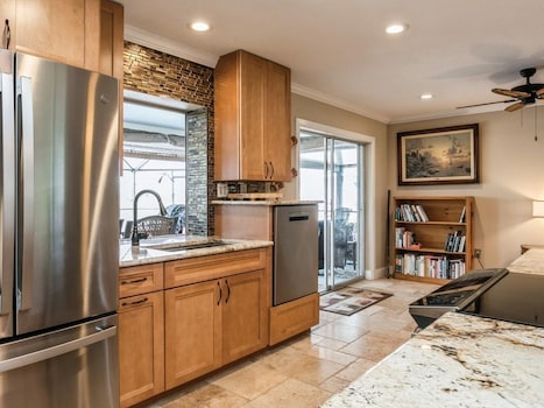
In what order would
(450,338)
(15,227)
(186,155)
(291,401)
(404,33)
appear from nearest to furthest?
(450,338) → (15,227) → (291,401) → (404,33) → (186,155)

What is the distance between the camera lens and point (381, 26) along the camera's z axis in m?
2.84

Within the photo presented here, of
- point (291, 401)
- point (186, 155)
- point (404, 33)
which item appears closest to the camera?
point (291, 401)

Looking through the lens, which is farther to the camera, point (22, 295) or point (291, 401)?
point (291, 401)

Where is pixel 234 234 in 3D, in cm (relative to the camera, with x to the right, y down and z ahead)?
(-32, 26, 336)

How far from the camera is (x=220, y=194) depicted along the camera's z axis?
346 cm

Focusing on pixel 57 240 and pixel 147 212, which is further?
pixel 147 212

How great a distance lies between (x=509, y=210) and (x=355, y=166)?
2.09 meters

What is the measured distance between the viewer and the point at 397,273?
242 inches

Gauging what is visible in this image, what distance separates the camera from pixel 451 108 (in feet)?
18.5

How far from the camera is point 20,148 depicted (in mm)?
1465

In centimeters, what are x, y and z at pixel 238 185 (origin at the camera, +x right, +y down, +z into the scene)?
(-31, -17, 357)

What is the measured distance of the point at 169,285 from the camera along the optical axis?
2405 mm

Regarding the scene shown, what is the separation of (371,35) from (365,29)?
0.42 feet

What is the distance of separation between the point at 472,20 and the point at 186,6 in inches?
77.7

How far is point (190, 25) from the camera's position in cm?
275

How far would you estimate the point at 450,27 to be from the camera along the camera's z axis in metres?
2.89

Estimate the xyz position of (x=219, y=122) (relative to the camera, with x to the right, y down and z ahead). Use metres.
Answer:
(-0.46, -0.70, 3.37)

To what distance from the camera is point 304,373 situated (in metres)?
2.87

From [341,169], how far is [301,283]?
99.1 inches

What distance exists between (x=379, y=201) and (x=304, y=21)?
3.87 m

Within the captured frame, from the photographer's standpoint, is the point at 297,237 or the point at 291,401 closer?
the point at 291,401

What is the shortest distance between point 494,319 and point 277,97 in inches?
112
